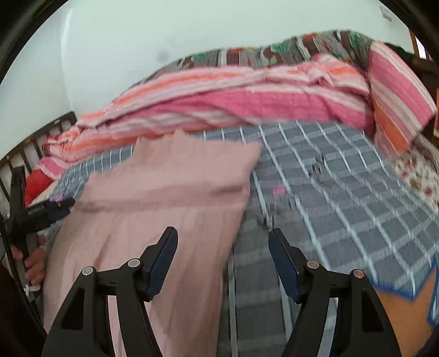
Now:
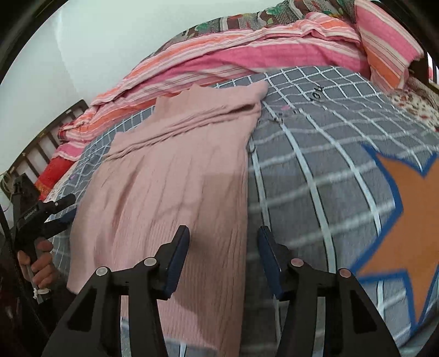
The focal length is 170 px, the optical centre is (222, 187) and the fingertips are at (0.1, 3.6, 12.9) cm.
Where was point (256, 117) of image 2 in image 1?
[242, 210]
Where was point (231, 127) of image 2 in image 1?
[211, 221]
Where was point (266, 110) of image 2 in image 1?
[255, 192]
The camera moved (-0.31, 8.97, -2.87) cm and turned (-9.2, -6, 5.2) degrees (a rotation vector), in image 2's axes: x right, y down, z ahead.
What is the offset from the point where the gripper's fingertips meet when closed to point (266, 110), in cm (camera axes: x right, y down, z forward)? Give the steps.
Match in image 1: (255, 192)
Lens distortion: too large to triangulate
Estimated depth: about 24.3 cm
Right of the camera: about 6.9 cm
Down from the camera: about -12.2 cm
From the fingertips = (right, down, depth) - fingertips = (6.9, -12.2, 24.3) - (0.1, 3.6, 12.9) = (6.8, -15.8, 11.4) cm
Between the fingers? no
